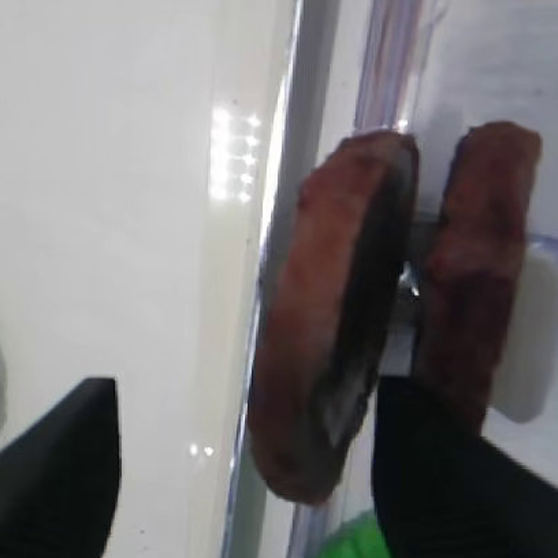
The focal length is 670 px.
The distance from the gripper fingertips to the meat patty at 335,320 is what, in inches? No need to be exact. 1 in in a straight line.
